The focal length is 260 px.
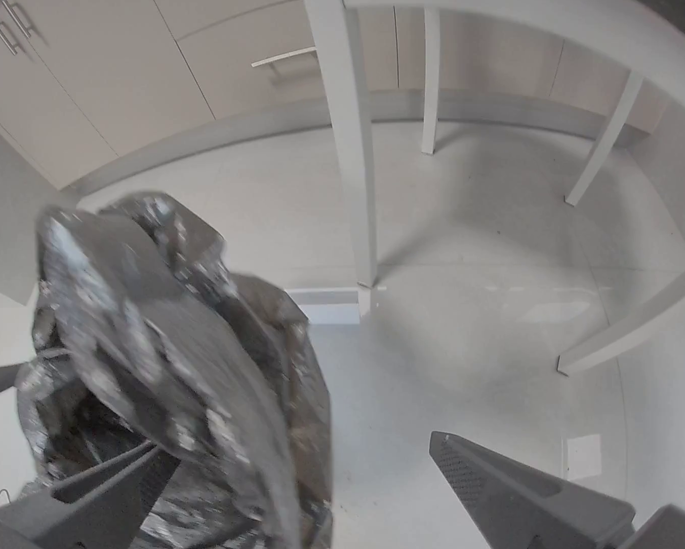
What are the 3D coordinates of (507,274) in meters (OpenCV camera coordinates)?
(0.271, -0.005, 0.403)

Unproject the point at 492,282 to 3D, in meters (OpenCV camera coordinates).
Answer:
(0.240, 0.008, 0.399)

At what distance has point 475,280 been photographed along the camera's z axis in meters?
0.404

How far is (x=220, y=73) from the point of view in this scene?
1.581 ft

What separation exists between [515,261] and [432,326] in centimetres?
19.3

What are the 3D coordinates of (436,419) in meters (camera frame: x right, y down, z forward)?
(0.128, 0.185, 0.308)

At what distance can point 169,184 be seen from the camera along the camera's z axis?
661 millimetres

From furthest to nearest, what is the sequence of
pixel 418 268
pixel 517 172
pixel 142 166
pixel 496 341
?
pixel 142 166, pixel 517 172, pixel 418 268, pixel 496 341

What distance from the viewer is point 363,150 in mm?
218

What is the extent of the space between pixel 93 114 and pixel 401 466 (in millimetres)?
1054

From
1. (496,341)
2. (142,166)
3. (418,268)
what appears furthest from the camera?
(142,166)

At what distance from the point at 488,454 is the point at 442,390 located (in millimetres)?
294

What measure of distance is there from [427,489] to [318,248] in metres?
0.402

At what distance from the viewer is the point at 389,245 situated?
0.453 metres

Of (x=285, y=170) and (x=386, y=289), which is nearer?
(x=386, y=289)

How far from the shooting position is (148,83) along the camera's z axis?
0.461m

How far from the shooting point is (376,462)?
28.6 cm

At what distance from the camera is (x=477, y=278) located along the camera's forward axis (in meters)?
0.405

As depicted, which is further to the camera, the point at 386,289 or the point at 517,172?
the point at 517,172

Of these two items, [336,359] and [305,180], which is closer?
[336,359]

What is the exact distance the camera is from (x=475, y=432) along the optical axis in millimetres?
293

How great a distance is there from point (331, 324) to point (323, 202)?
10.11 inches

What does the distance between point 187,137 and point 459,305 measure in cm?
81.0
